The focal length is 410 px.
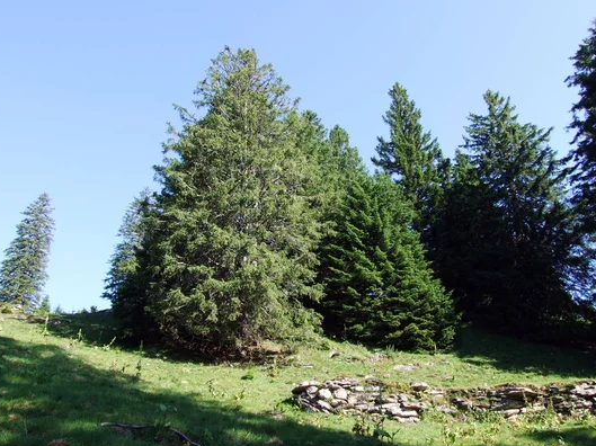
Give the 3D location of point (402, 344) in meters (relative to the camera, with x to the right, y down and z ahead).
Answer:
(5.04, 5.82, 19.30)

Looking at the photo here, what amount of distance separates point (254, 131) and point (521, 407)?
14966 millimetres

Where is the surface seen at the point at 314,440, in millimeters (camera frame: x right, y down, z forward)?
(315, 4056, 7441)

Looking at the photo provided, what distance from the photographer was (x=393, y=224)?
23.8 meters

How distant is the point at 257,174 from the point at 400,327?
1012cm

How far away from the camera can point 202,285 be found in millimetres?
15307

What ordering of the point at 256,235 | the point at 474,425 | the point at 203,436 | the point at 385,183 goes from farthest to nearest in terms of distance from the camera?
the point at 385,183 → the point at 256,235 → the point at 474,425 → the point at 203,436

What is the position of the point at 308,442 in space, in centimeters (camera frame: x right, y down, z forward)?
(19, 400, 731)

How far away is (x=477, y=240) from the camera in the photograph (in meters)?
27.1

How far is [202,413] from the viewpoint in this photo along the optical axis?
8.01 m

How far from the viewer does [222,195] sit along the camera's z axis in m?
16.7

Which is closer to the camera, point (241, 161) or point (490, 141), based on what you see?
point (241, 161)

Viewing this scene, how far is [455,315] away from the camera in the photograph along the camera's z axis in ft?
68.5

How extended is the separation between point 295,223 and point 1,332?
11.3 metres

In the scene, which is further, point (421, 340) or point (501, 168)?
point (501, 168)

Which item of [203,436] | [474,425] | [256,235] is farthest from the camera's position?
[256,235]

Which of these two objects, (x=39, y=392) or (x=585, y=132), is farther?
(x=585, y=132)

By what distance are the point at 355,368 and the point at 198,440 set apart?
998 centimetres

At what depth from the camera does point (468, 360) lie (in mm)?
17758

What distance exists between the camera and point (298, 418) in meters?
9.32

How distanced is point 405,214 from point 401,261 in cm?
435

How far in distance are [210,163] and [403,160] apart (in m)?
19.2

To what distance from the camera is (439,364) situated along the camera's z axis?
16845 millimetres
